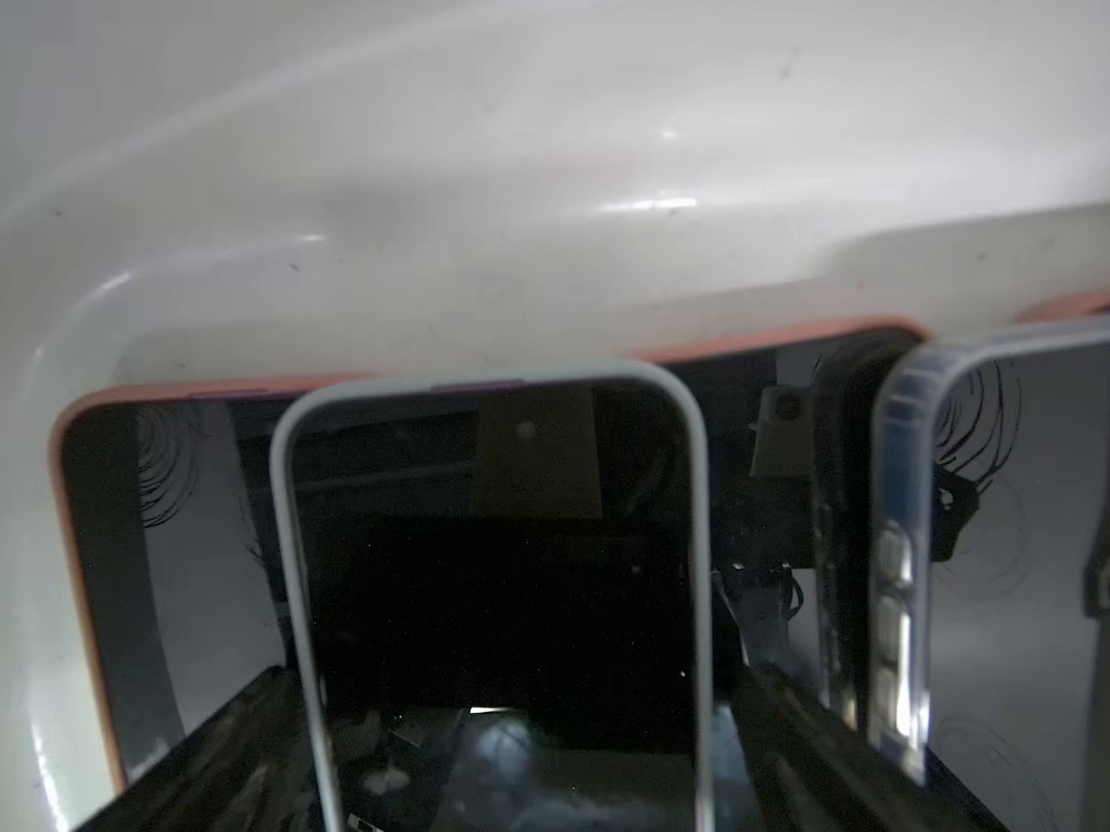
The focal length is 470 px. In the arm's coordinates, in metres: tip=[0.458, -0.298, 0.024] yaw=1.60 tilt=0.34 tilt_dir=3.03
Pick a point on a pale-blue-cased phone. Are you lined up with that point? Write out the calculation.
Pale-blue-cased phone: at (498, 575)
Spot straight below the gripper: (517, 683)
Gap right in the image ≈ -0.003 m
Gap up in the image ≈ 0.028 m
Image right, in the arm's axes = (cos(yaw), sin(yaw)) = (cos(1.60), sin(1.60)) = (-0.029, 1.000)
Image up, in the arm's axes = (-sin(yaw), cos(yaw)) = (-1.000, -0.029)
Move = gap right * image right + gap up * image up = -0.003 * (-0.029, 1.000) + 0.028 * (-1.000, -0.029) = (-0.028, -0.004) m
Goal = tip + move = (0.458, -0.298) + (-0.028, -0.004) = (0.430, -0.302) m
Distance to move = sqrt((-0.028)^2 + (-0.004)^2) = 0.028 m
Lined up (within 0.02 m)? 0.028 >= 0.02, so no
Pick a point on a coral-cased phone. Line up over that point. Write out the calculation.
Coral-cased phone: at (100, 575)
Spot straight below the gripper: (517, 683)
Gap right in the image ≈ -0.081 m
Gap up in the image ≈ 0.023 m
Image right, in the arm's axes = (cos(yaw), sin(yaw)) = (cos(1.60), sin(1.60)) = (-0.029, 1.000)
Image up, in the arm's axes = (-sin(yaw), cos(yaw)) = (-1.000, -0.029)
Move = gap right * image right + gap up * image up = -0.081 * (-0.029, 1.000) + 0.023 * (-1.000, -0.029) = (-0.021, -0.082) m
Goal = tip + move = (0.458, -0.298) + (-0.021, -0.082) = (0.437, -0.380) m
Distance to move = sqrt((-0.021)^2 + (-0.082)^2) = 0.085 m
Already lined up (within 0.02 m)? 0.085 >= 0.02, so no
